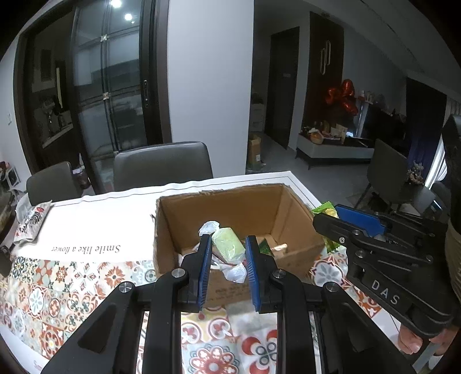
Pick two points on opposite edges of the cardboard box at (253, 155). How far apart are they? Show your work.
Real span ~ 30.6 cm
Endpoints: (253, 134), (253, 168)
Span in the image = 168 - 134 = 34 px
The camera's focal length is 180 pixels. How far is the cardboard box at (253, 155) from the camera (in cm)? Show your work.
Distance = focal length * real span / span in the image = 180 * 30.6 / 34 = 162.0 cm
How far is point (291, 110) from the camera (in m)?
2.405
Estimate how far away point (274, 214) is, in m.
0.367
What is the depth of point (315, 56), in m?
1.575
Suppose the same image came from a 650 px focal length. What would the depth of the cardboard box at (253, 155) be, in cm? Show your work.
Distance = focal length * real span / span in the image = 650 * 30.6 / 34 = 585.0 cm
